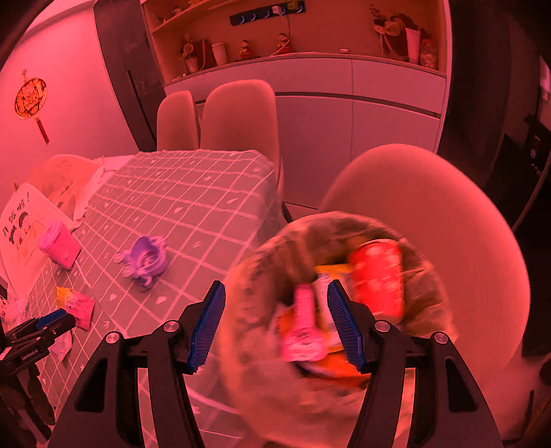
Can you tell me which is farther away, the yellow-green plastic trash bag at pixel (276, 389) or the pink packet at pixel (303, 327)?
I'd go with the pink packet.

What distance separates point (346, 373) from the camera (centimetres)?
Looks like 17.8 cm.

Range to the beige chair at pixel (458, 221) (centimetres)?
Estimated at 17.0 cm.

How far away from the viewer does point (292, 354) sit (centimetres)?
About 20.3 cm.

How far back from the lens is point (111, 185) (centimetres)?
Depth: 51.6 cm.

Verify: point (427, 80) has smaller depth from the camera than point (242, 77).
Yes

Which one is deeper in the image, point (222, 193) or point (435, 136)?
My answer is point (435, 136).

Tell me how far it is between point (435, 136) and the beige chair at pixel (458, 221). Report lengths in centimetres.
They're about 87.4 cm apart.

